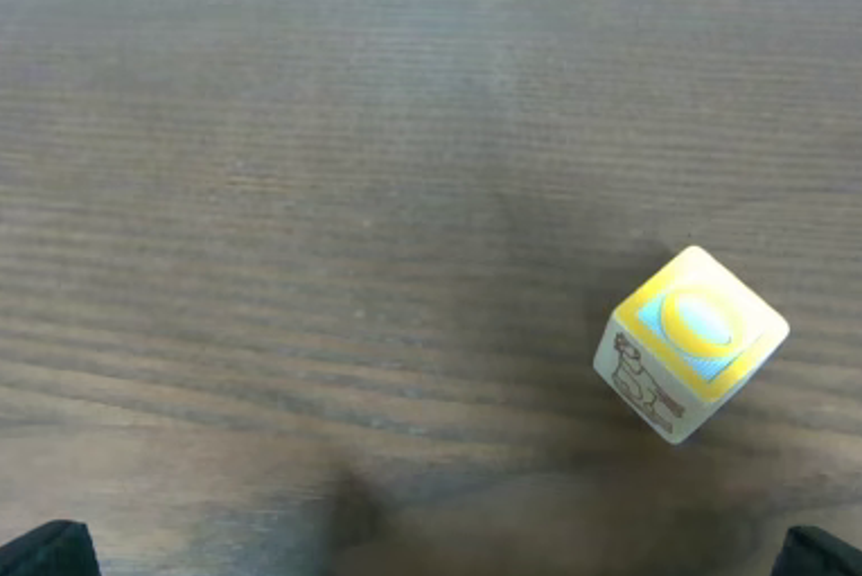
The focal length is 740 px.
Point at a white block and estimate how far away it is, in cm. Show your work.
Position in the image: (696, 333)
Edges: (625, 400), (742, 283)
Span in the image = √((742 - 625)² + (400 - 283)²) = 165 px
Actual span ≈ 4.0 cm
Depth = focal length × actual span / span in the image = 740 × 4.0 / 165 = 17.9 cm
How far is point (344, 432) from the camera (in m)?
0.190
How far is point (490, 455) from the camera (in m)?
0.186
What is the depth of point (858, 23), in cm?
25.2
